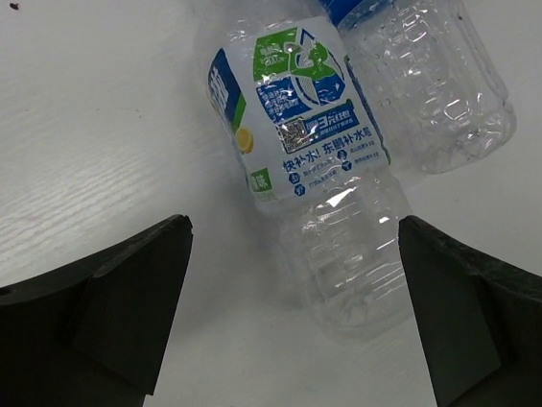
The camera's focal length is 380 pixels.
Q: The bottle at column 291, row 105: nearer than 24 millimetres to the end effector's fingertips? (yes/no)
A: no
